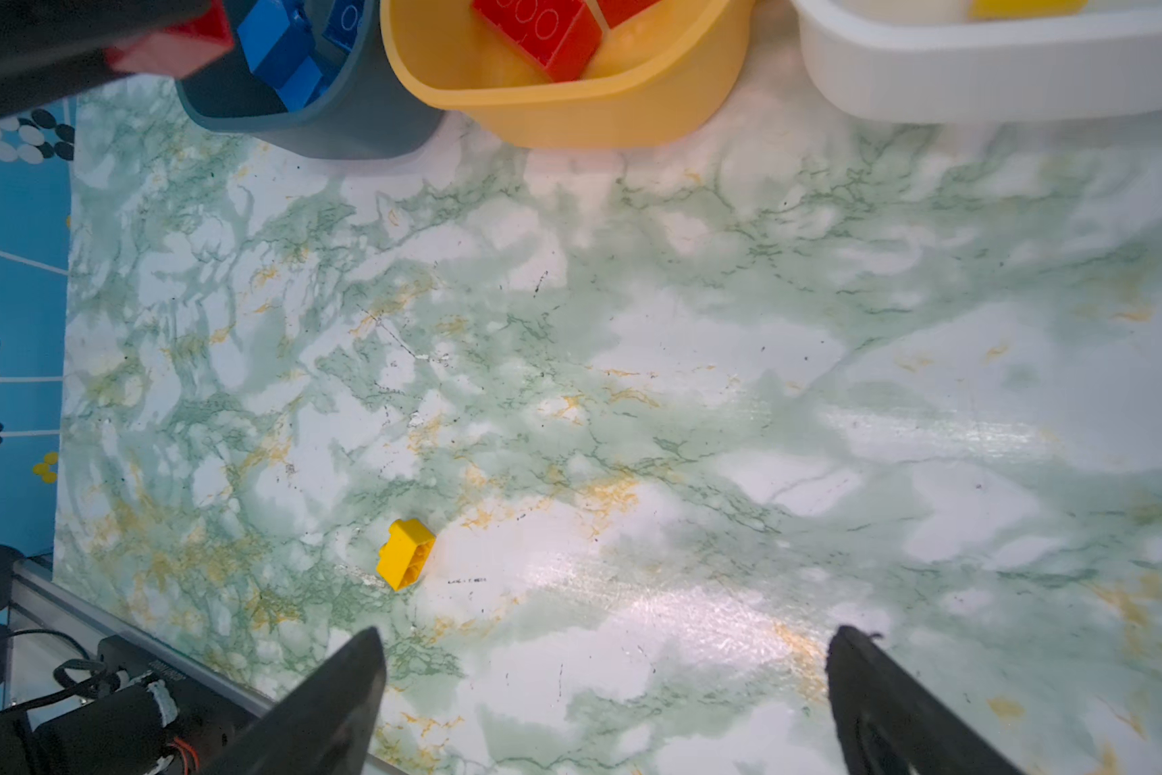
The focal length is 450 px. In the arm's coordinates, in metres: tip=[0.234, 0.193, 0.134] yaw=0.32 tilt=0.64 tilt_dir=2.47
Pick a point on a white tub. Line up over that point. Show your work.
White tub: pixel (971, 76)
Where the gripper would land: (701, 527)
Gap right in the image ≈ 0.091 m
Gap up in the image ≈ 0.141 m
Image right, in the arm's axes = (cos(yaw), sin(yaw)) = (cos(0.32), sin(0.32)) = (0.949, 0.315)
Image up, in the arm's axes = (-sin(yaw), cos(yaw)) = (-0.315, 0.949)
Move = gap right · image right + gap up · image up = 0.091 · (0.949, 0.315) + 0.141 · (-0.315, 0.949) = (0.042, 0.162) m
New position = tip + move = (0.234, 0.193) + (0.042, 0.162) = (0.276, 0.355) m
Distance to move = √(0.042² + 0.162²) = 0.167 m
Lined up before the move (within 0.02 m)? 0.167 ≥ 0.02, so no
